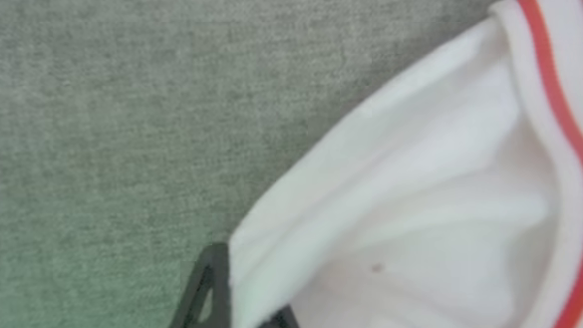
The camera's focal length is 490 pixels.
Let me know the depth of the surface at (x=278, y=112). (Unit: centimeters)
I'd estimate 12.2 centimeters.

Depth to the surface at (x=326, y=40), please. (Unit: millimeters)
The camera is 124 millimeters from the surface at (x=326, y=40).

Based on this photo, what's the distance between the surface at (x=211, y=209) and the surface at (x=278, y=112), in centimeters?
Straight line: 2.9 centimeters.

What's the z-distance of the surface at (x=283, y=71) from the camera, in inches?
It's about 4.8 inches away.

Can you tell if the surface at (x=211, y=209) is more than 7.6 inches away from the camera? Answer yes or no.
No

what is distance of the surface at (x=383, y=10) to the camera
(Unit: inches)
Close to 5.0 inches.

